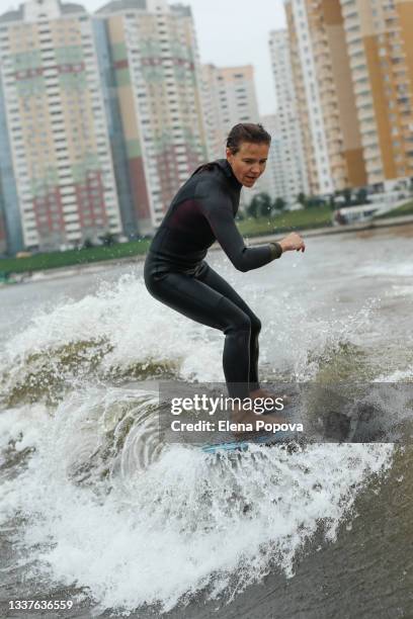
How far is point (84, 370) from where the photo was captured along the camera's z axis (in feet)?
24.1

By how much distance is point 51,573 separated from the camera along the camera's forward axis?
365cm

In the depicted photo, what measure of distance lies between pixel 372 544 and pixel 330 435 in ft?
2.30

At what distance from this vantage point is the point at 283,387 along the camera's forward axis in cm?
464

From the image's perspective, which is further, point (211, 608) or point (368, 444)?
point (368, 444)

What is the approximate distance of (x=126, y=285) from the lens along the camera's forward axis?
9367 millimetres

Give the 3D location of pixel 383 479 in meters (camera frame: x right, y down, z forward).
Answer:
(0.74, 0.71, 3.53)

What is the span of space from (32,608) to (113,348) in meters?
4.30

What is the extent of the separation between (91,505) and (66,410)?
1079mm

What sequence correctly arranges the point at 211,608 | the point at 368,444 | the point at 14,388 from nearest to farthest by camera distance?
the point at 211,608
the point at 368,444
the point at 14,388

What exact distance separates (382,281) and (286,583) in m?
11.1

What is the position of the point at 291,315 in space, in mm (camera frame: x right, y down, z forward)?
(957, 63, 9570)

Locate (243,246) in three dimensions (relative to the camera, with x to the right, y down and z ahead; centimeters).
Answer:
(16, -28, 368)

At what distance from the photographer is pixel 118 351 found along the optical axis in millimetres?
7480

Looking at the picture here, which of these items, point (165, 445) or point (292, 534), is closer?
point (292, 534)

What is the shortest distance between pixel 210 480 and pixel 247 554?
495mm

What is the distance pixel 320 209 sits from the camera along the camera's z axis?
73.5 meters

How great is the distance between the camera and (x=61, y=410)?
5.25 metres

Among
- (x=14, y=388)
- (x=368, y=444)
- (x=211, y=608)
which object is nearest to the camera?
(x=211, y=608)

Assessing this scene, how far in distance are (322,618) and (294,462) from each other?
97cm

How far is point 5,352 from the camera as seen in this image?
8414 millimetres

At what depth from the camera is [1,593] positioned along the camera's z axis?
3566mm

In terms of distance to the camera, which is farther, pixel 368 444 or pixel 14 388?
pixel 14 388
